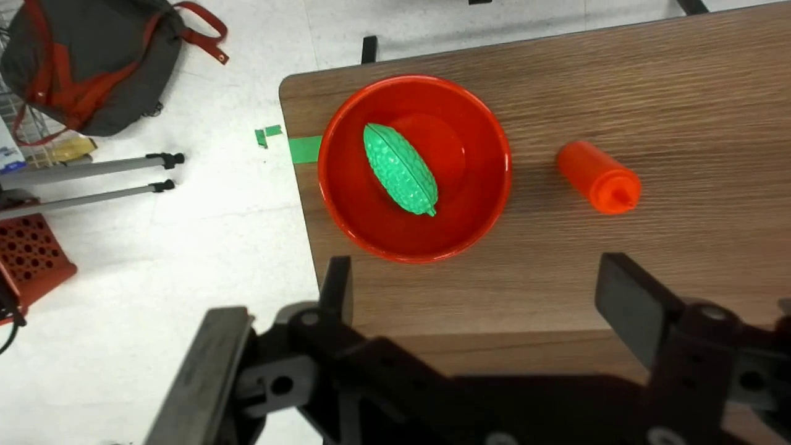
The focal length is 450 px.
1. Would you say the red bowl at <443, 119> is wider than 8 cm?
yes
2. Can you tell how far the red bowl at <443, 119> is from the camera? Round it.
Roughly 40 cm.
